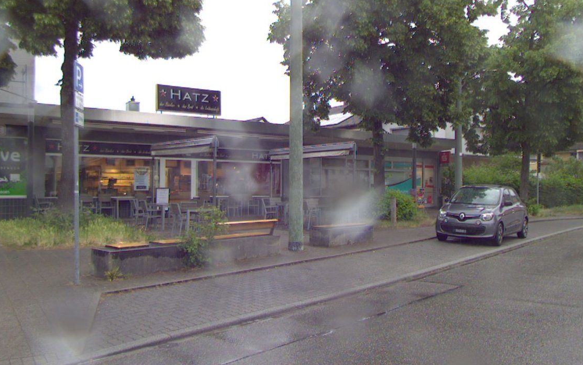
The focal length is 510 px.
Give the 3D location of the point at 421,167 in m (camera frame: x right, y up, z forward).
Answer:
(7.80, 0.87, 31.30)

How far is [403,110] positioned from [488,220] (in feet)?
23.4

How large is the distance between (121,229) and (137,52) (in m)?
5.92

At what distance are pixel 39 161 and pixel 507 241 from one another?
612 inches

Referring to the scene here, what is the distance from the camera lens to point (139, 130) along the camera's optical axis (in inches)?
801

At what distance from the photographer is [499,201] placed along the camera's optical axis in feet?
45.8

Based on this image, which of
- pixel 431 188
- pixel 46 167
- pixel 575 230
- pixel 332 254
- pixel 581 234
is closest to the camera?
pixel 332 254

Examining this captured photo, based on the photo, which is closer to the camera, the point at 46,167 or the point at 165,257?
the point at 165,257

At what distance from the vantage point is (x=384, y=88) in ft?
64.5

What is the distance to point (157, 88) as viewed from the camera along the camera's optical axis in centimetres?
1963

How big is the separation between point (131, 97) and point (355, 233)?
17.4m

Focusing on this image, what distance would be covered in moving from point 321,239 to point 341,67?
7778 mm

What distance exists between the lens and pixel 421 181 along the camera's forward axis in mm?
30025

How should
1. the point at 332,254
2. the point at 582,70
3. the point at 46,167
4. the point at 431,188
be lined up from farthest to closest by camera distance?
the point at 431,188 > the point at 582,70 > the point at 46,167 > the point at 332,254

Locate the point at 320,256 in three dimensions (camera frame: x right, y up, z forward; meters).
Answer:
(0.59, -1.44, 10.49)

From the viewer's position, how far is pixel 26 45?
10872 millimetres

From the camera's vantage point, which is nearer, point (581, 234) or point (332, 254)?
point (332, 254)

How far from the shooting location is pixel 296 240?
457 inches

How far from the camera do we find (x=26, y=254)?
9696mm

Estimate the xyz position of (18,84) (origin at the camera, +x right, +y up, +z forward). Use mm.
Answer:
(-9553, 3303, 17405)

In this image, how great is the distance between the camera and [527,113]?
80.8 feet

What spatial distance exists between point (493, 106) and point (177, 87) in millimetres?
15184

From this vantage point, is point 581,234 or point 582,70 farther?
point 582,70
